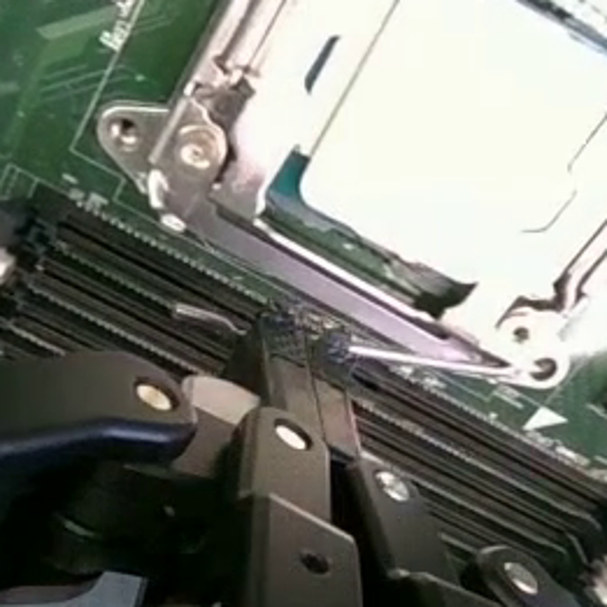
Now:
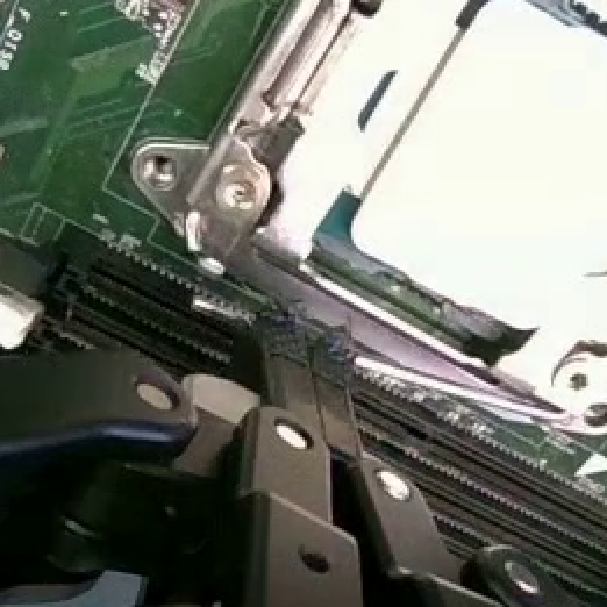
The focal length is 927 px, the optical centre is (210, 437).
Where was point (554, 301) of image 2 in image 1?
[494, 256]
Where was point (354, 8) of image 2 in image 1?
out of view
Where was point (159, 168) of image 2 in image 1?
[124, 131]
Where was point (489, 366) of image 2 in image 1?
[436, 319]
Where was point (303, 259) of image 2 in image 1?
[257, 215]
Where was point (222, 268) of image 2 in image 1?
[183, 225]
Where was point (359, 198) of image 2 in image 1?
[307, 157]
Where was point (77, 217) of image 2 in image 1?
[48, 177]
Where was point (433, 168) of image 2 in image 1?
[376, 128]
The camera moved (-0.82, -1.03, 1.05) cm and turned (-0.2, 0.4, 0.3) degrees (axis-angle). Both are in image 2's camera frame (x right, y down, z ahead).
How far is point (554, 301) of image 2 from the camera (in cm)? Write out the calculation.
Match in image 1: (494, 256)
Lens distortion: small
Corrected for the turn = (494, 256) rotated by (0.2, -0.4, -0.3) degrees = (486, 252)
Disparity in x = 486 - 554 = -68 px
Pixels from centre = 486 - 210 = 276 px
Depth = (focal length * move right - pixels from centre * move ahead) / disparity = (927 * (-0.82) - 276 * 1.05) / (-68) = (-760.14 - 289.8) / (-68) = -1049.94 / (-68) = 15.4 cm
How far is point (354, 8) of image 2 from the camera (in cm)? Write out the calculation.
Match in image 1: out of view, so can't triangulate
Depth by eye ≈ 13.2 cm
